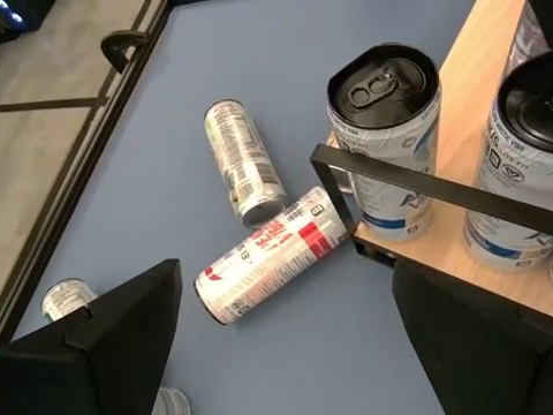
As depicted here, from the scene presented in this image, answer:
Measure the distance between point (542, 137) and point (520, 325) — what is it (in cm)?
12.4

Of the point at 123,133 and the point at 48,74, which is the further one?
the point at 48,74

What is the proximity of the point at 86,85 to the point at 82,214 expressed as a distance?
2.168m

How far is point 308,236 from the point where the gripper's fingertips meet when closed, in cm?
22.9

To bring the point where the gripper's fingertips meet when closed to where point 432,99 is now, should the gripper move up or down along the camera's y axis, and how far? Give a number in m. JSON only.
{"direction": "up", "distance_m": 0.071}

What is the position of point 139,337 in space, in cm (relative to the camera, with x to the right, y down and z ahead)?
(-2.8, 2.7, 7.5)

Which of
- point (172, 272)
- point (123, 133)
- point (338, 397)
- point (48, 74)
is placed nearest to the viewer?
point (172, 272)

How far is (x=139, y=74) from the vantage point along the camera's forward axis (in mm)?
623

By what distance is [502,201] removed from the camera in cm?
17.3

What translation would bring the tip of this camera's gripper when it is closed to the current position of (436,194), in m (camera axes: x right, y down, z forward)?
(0.073, -0.026, 0.073)

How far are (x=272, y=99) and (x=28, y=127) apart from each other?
8.106 ft

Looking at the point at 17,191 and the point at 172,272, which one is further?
the point at 17,191

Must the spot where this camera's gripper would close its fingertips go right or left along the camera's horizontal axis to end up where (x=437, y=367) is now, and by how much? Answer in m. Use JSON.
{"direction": "right", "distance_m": 0.034}

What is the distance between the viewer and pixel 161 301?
0.285 ft

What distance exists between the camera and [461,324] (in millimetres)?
79

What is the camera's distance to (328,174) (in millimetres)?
250

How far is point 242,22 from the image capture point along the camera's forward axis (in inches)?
23.36

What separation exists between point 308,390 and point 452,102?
0.296 m

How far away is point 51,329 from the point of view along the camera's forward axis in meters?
0.063

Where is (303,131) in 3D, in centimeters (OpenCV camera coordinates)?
(3.2, -9.1, 45.3)

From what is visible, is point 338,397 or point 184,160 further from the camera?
point 184,160

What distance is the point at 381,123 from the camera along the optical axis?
188 mm

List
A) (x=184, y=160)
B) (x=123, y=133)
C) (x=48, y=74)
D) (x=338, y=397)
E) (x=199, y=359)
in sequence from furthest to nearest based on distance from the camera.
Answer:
(x=48, y=74)
(x=123, y=133)
(x=184, y=160)
(x=199, y=359)
(x=338, y=397)

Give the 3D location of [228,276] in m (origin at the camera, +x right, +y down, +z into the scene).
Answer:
(-0.044, 0.062, 0.338)

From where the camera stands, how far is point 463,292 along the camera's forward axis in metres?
0.083

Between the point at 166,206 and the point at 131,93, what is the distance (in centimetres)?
25.3

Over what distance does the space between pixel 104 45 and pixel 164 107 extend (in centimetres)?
19.6
